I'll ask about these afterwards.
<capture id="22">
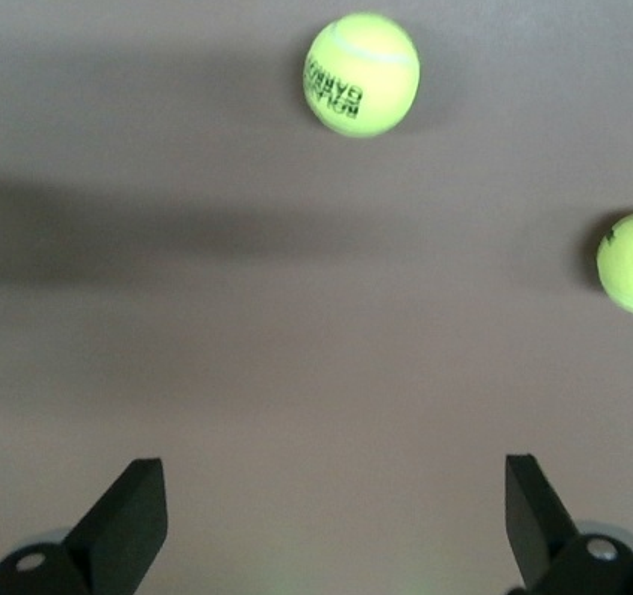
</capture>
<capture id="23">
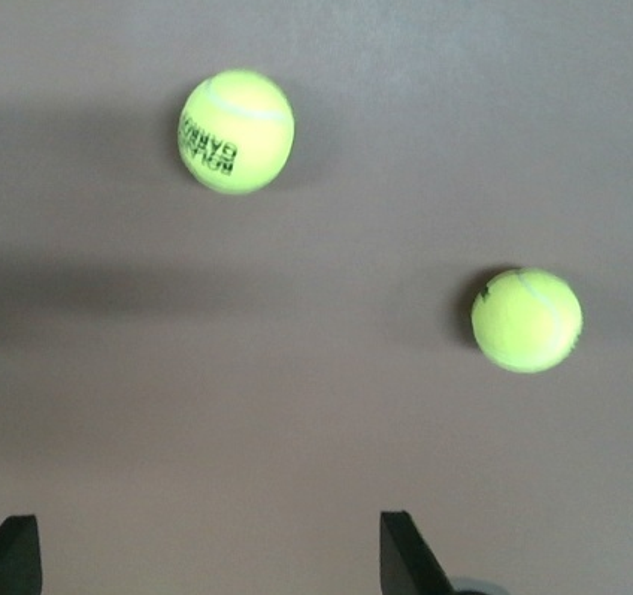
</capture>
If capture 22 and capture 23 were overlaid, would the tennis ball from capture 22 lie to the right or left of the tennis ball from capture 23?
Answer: right
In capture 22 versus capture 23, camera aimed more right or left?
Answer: left
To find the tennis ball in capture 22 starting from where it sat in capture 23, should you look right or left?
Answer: right
